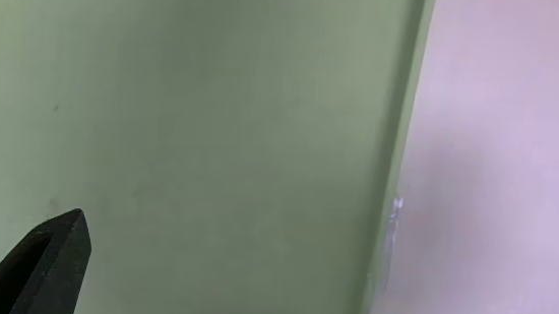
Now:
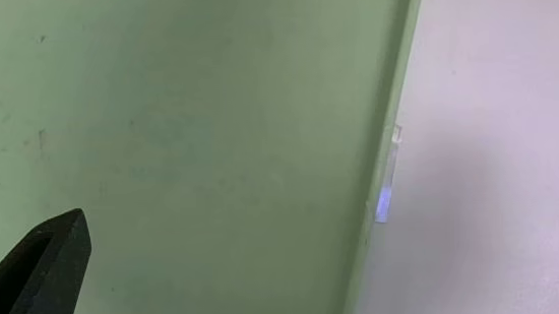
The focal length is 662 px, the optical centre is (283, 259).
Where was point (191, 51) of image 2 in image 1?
[199, 119]
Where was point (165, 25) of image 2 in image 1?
[173, 95]
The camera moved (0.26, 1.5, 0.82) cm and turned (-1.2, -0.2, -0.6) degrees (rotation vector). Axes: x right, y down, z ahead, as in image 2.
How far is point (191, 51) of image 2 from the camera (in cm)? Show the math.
Same point in image 1: (199, 119)
Lens distortion: small
Corrected for the turn = (199, 119) rotated by (1.2, 0.2, 0.6) degrees = (203, 104)
Parallax in y = 104 - 51 = 53 px
Pixels from centre = 104 - 259 = -155 px
Depth = (focal length * move down - pixels from centre * move ahead) / parallax = (662 * 1.5 - (-155) * 0.82) / 53 = (993 - (-127.1)) / 53 = 1120.1 / 53 = 21.1 cm
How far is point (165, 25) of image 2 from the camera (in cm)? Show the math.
Same point in image 1: (173, 95)
Lens distortion: small
Corrected for the turn = (173, 95) rotated by (1.2, 0.2, 0.6) degrees = (177, 79)
Parallax in y = 79 - 25 = 54 px
Pixels from centre = 79 - 259 = -180 px
Depth = (focal length * move down - pixels from centre * move ahead) / parallax = (662 * 1.5 - (-180) * 0.82) / 54 = (993 - (-147.6)) / 54 = 1140.6 / 54 = 21.1 cm
